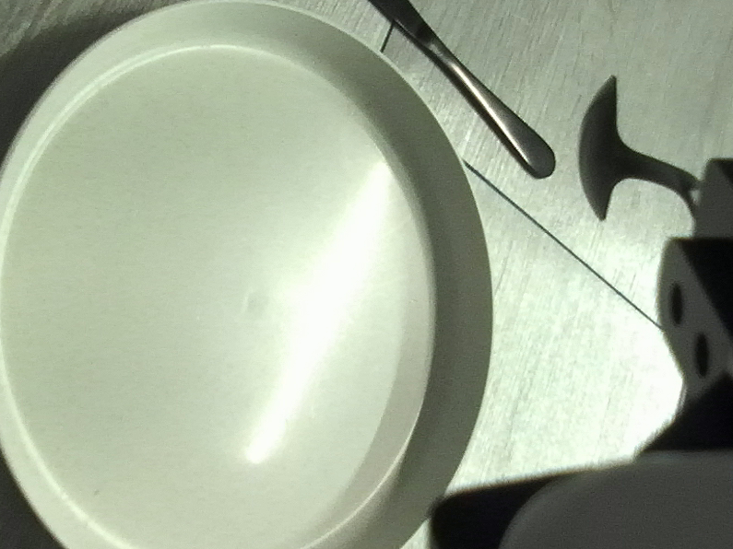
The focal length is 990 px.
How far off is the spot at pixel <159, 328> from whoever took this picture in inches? About 16.0 inches
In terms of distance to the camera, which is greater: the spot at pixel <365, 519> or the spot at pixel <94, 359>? The spot at pixel <365, 519>
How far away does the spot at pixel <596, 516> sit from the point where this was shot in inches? About 3.0 inches
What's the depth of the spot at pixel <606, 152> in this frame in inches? About 24.1 inches
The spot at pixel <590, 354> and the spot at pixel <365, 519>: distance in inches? About 7.7 inches
